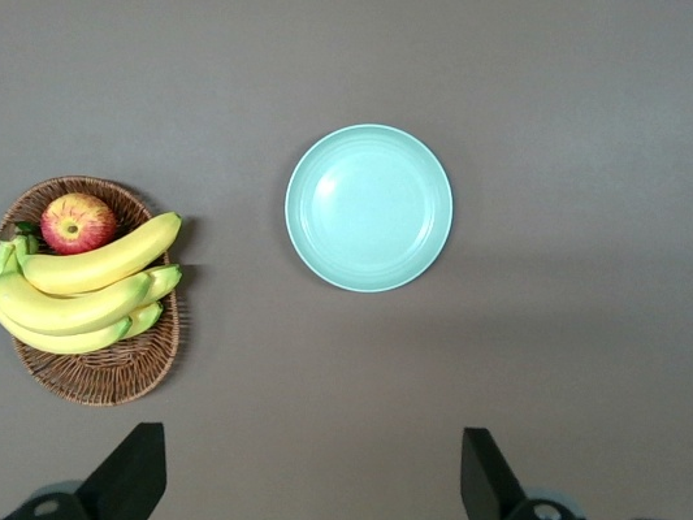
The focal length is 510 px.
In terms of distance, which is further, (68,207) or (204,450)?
(204,450)

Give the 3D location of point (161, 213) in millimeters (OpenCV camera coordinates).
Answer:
(-228, -57, 621)

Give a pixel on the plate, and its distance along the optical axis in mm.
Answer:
(368, 208), 620 mm

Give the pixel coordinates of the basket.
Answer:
[102,371]

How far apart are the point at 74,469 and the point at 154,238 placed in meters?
0.352

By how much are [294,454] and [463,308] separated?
0.960 feet

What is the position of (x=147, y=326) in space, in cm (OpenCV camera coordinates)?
(-23.6, 7.9, 59.4)

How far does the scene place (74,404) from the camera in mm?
649

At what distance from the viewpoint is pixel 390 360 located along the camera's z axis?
0.648 metres

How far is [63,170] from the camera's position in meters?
0.612

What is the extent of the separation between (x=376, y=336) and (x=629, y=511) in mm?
428

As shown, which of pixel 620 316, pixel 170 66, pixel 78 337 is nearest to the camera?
pixel 78 337

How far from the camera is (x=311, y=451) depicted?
0.661m

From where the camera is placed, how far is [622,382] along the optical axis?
656 millimetres

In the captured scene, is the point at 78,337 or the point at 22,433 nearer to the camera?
the point at 78,337

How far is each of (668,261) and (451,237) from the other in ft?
0.926

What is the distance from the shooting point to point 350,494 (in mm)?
669

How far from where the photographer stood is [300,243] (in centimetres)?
60.9

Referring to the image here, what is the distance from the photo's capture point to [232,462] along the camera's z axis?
66.1cm
